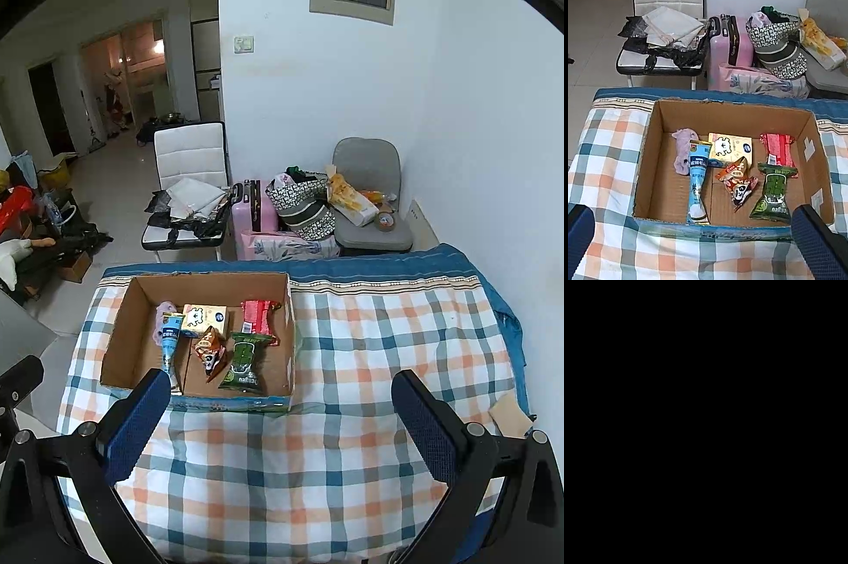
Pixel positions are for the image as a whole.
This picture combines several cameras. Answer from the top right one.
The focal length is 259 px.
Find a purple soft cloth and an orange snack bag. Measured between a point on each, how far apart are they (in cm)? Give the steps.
Purple soft cloth: at (682, 147), depth ≈ 52.7 cm
Orange snack bag: at (737, 181), depth ≈ 48.4 cm
Offset in the image plane ≈ 12.3 cm
Depth offset = 52.7 - 48.4 = 4.3 cm
Total distance = √(offset in the image plane² + depth offset²) = √(12.3² + 4.3²) = 13.0 cm
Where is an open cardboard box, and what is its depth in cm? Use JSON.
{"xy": [813, 149], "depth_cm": 49.2}
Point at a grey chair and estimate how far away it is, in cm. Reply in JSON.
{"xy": [836, 10], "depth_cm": 115.9}
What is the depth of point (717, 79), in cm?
132.4
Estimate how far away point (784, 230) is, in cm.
38.8
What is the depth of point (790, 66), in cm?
121.3
